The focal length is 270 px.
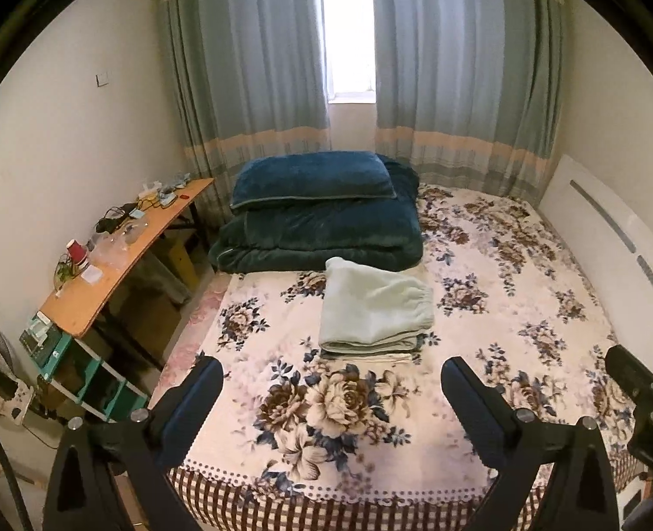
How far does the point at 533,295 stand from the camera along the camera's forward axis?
825 millimetres

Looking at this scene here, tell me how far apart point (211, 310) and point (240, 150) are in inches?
51.91

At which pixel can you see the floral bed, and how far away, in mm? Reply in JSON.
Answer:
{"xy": [502, 298], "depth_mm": 833}

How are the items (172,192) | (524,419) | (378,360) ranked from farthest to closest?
1. (172,192)
2. (378,360)
3. (524,419)

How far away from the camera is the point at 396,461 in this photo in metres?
0.472

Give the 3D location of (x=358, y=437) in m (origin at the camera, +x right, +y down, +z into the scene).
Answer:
(0.074, 0.401, 0.521)

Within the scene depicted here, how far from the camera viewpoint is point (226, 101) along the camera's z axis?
58.83 inches

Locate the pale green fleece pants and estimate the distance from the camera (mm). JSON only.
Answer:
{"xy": [374, 308], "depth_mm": 642}

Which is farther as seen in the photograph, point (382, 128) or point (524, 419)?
point (382, 128)

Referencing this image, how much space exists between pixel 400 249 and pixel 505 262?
20.83 inches

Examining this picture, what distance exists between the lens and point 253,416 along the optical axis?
0.572 m

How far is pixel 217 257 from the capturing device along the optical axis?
1.012 m

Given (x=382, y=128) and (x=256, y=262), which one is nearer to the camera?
(x=256, y=262)

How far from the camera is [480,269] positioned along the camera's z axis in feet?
3.133

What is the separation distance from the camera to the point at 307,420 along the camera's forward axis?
560 millimetres

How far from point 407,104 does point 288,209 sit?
3.610 feet

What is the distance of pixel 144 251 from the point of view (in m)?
0.931

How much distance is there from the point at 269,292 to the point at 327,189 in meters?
0.443

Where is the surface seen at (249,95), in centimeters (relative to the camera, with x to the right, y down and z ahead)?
(-52.1, -114.9, 145.8)
